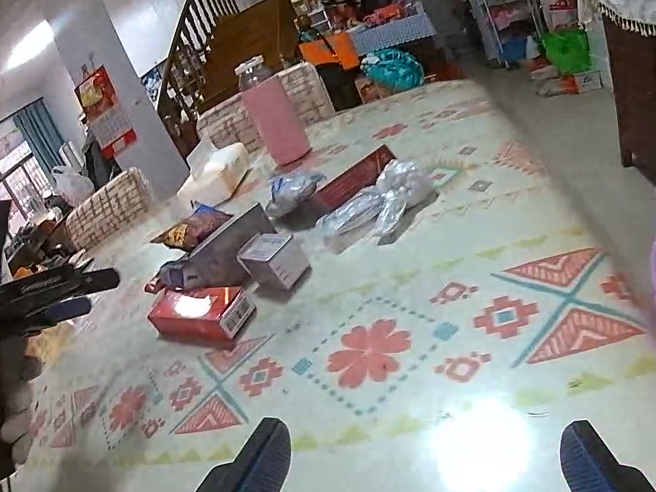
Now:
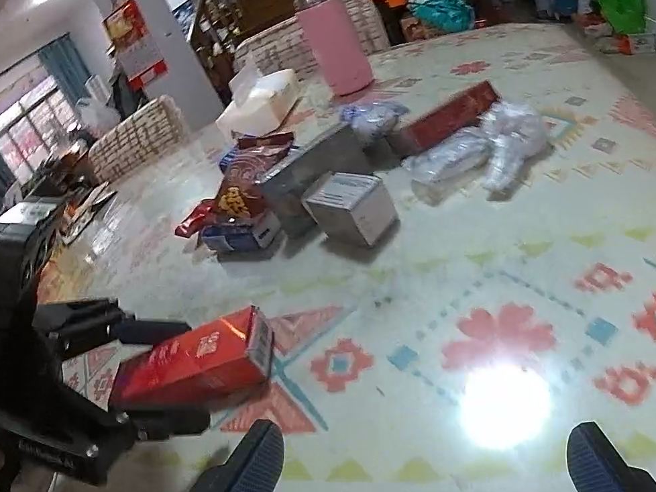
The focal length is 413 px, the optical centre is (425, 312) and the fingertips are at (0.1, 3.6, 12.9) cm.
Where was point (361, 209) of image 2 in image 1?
[277, 261]
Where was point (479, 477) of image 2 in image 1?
[344, 443]
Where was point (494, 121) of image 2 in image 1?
[384, 179]
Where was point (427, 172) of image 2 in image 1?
[333, 227]
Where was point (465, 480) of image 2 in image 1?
[335, 446]
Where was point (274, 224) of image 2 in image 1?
[218, 278]
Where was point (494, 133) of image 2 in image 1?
[385, 189]
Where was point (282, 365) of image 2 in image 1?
[221, 381]
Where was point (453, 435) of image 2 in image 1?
[330, 416]
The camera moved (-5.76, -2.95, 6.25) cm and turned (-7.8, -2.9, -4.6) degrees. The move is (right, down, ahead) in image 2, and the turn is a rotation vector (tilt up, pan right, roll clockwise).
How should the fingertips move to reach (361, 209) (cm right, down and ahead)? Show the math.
Same point in image 1: (277, 261)
Lens distortion: too large to triangulate
Estimated depth ~ 25.3 cm
Right of the camera ~ -4.0 cm
Down from the camera ~ -6.5 cm
From the fingertips = (right, down, depth) - fingertips = (-4.0, -6.5, 25.3) - (0.1, 3.6, 12.9) = (-4.1, -10.1, 12.4) cm
Between the fingers? no
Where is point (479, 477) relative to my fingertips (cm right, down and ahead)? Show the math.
Same point in image 1: (344, 443)
Lens distortion: small
Without the rotation = (344, 443) rotated by (7.8, 2.9, 4.6) degrees = (360, 377)
Disparity in x = 360 - 479 = -119 px
Pixels from centre = 360 - 425 = -65 px
Depth = (focal length * move right - pixels from centre * move ahead) / disparity = (413 * (-5.76) - (-65) * 6.25) / (-119) = (-2378.88 - (-406.25)) / (-119) = -1972.63 / (-119) = 16.6 cm
Right of the camera ~ 2.4 cm
Down from the camera ~ 7.1 cm
From the fingertips = (right, down, depth) - fingertips = (2.4, 7.1, 16.6) - (0.1, 3.6, 12.9) = (2.3, 3.5, 3.7) cm
Between the fingers? no
